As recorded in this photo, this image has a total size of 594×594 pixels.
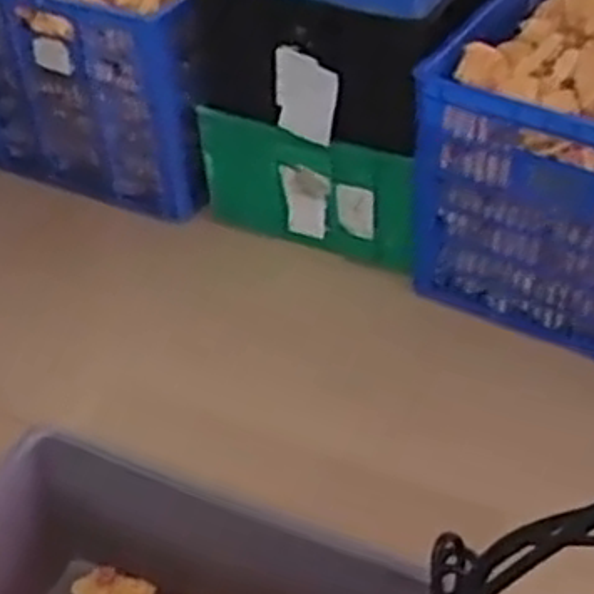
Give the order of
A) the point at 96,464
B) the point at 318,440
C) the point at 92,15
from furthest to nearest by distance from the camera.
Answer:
1. the point at 92,15
2. the point at 318,440
3. the point at 96,464

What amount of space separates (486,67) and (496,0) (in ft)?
0.958

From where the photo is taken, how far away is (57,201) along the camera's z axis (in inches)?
81.28

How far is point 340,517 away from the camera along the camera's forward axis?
140.8cm

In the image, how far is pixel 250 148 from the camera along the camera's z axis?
5.930 ft

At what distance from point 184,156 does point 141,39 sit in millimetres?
202

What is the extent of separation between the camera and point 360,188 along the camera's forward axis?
5.858 ft

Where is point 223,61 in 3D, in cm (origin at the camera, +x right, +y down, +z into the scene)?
(-12.1, -38.9, 180.3)

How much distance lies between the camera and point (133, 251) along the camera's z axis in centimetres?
197.9

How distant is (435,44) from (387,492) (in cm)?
64.8

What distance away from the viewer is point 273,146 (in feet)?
5.882

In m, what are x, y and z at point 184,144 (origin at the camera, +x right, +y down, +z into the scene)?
(-0.189, -0.257, 1.847)

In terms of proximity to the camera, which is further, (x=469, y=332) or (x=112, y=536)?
(x=469, y=332)

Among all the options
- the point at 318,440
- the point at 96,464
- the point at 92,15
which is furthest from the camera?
the point at 92,15

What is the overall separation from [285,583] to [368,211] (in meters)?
0.764

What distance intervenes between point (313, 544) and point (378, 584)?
0.083 m

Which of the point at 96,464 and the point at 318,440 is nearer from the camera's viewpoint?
the point at 96,464

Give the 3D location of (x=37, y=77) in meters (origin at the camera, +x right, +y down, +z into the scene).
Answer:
(-0.448, -0.379, 1.909)

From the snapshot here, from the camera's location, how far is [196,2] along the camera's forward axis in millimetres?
1746

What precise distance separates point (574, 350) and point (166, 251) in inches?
29.68

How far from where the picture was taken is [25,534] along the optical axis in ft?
4.053

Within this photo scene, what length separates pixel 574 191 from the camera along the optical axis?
1.529 metres

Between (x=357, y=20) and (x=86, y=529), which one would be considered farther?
(x=357, y=20)
